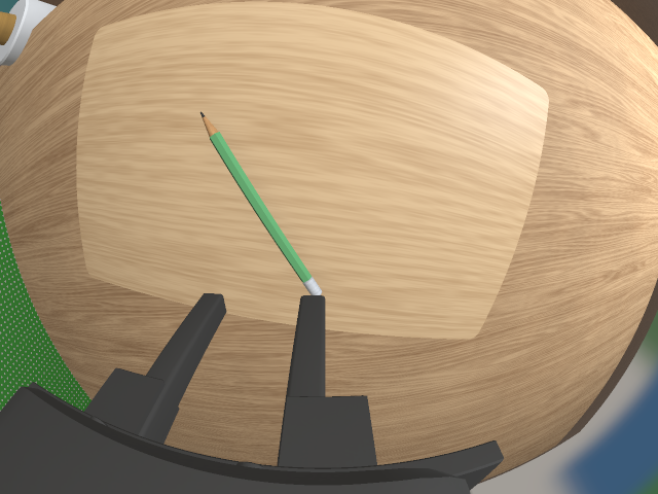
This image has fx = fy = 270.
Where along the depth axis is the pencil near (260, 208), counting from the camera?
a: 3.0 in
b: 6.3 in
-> b: 6.3 in
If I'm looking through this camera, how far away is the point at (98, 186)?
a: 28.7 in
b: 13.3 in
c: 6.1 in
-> c: 6.1 in
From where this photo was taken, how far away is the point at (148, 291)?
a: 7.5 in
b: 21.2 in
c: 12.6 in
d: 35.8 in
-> a: 7.5 in
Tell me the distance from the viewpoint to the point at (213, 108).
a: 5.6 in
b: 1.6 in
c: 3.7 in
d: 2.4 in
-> a: 5.6 in
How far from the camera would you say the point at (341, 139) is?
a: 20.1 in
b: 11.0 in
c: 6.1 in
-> c: 6.1 in
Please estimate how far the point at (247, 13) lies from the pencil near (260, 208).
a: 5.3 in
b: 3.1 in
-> a: 5.3 in
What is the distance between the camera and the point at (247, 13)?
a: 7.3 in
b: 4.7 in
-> b: 4.7 in
